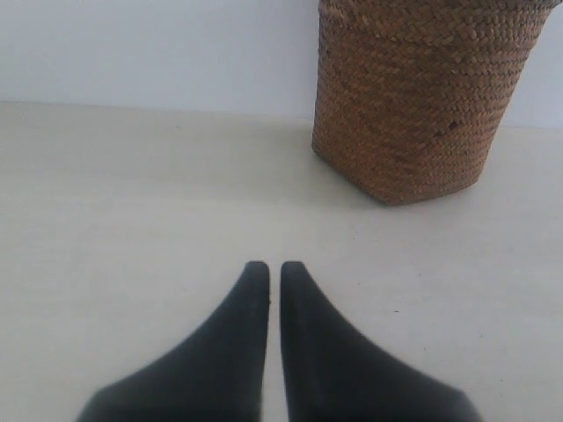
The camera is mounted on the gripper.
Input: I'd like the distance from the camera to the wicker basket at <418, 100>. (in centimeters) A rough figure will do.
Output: 42
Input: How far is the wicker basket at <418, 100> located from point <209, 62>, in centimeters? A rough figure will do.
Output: 33
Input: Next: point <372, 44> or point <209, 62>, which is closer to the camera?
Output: point <372, 44>
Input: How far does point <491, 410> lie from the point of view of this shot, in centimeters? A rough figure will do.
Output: 29
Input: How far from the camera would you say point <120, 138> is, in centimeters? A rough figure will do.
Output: 57
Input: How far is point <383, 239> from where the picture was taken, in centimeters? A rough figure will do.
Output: 43
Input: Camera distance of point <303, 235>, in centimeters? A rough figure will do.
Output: 43
